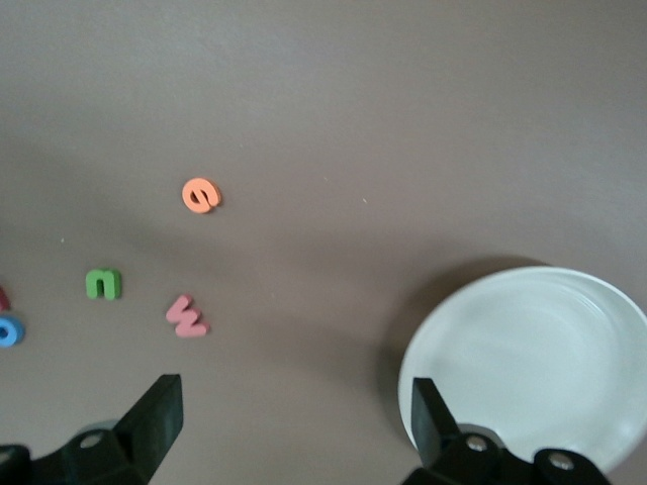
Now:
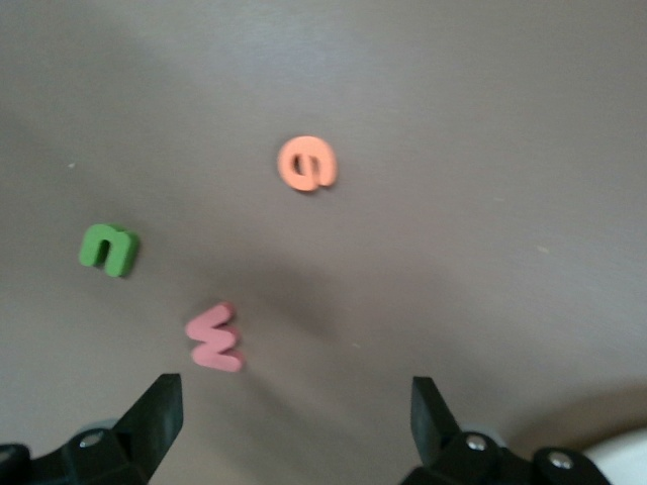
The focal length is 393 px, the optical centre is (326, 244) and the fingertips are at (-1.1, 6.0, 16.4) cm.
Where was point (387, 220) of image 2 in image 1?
[263, 214]
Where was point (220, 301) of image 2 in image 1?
[181, 293]
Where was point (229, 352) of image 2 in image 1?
[197, 323]
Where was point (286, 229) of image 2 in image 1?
[204, 238]
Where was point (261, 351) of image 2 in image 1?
[216, 316]
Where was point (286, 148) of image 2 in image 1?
[185, 189]
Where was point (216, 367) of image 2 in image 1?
[193, 335]
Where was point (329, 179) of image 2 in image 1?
[217, 200]
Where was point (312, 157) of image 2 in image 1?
[202, 190]
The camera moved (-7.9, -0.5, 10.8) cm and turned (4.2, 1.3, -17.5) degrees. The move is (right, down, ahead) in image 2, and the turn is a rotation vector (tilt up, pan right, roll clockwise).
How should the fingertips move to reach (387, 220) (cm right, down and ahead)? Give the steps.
Match in image 1: (263, 214)
Lens distortion: small
Without the rotation = (263, 214) rotated by (-4.2, -1.3, 17.5) degrees = (262, 223)
Disparity in x = 262 - 387 = -125 px
Pixels from centre = 262 - 326 = -64 px
Depth = (focal length · move right - pixels from centre · move ahead) / disparity = (393 · (-7.9) - (-64) · 10.8) / (-125) = (-3104.7 - (-691.2)) / (-125) = -2413.5 / (-125) = 19.3 cm
Right of the camera = (x - centre x) · depth / focal length = (387 - 326) · 19.3 / 393 = 3.0 cm
Down from the camera = (y - centre y) · depth / focal length = (220 - 244) · 19.3 / 393 = -1.2 cm
From the fingertips = (right, down, depth) - fingertips = (3.0, -1.2, 19.3) - (-1.1, 6.0, 16.4) = (4.1, -7.2, 2.9) cm
Between the fingers? no
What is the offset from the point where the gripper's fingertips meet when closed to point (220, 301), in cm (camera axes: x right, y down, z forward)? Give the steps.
Match in image 1: (181, 293)
Lens distortion: small
Without the rotation = (181, 293) rotated by (-4.2, -1.3, 17.5) degrees = (157, 274)
Disparity in x = 157 - 220 = -63 px
Pixels from centre = 157 - 326 = -169 px
Depth = (focal length · move right - pixels from centre · move ahead) / disparity = (393 · (-7.9) - (-169) · 10.8) / (-63) = (-3104.7 - (-1825.2)) / (-63) = -1279.5 / (-63) = 20.3 cm
Right of the camera = (x - centre x) · depth / focal length = (220 - 326) · 20.3 / 393 = -5.5 cm
Down from the camera = (y - centre y) · depth / focal length = (301 - 244) · 20.3 / 393 = 2.9 cm
From the fingertips = (right, down, depth) - fingertips = (-5.5, 2.9, 20.3) - (-1.1, 6.0, 16.4) = (-4.4, -3.1, 3.9) cm
Between the fingers? no
